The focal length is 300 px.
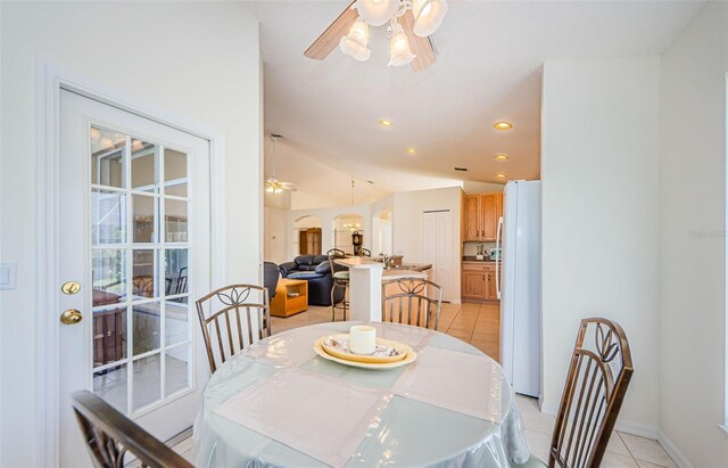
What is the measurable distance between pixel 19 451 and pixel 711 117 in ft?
11.4

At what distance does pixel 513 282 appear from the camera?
251cm

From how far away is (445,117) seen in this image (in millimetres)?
3148

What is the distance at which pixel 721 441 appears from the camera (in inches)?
55.0

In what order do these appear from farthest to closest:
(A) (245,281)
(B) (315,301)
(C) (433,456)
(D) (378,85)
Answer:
1. (B) (315,301)
2. (D) (378,85)
3. (A) (245,281)
4. (C) (433,456)

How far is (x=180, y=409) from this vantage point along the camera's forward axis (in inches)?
72.6

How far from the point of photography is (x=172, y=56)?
173 centimetres

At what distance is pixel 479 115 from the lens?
301 centimetres

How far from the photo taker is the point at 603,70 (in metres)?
2.05

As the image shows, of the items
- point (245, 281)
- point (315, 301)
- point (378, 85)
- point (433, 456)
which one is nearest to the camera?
point (433, 456)

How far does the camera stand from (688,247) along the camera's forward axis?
1652 mm

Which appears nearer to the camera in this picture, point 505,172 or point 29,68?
point 29,68

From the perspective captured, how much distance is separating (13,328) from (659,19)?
3.46 metres

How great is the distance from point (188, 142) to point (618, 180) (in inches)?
113

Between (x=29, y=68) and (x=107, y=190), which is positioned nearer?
(x=29, y=68)

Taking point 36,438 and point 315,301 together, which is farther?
point 315,301

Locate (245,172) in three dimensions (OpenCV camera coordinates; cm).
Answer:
(-89, -46, 222)

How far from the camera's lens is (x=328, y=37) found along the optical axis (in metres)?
1.57

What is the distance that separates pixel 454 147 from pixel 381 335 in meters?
3.28

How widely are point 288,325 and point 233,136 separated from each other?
2.97 m

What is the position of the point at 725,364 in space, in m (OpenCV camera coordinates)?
(1.70, 0.62, 1.39)

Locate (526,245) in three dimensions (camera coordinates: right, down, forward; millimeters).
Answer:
(1354, 95, 2469)

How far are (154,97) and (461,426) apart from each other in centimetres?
209
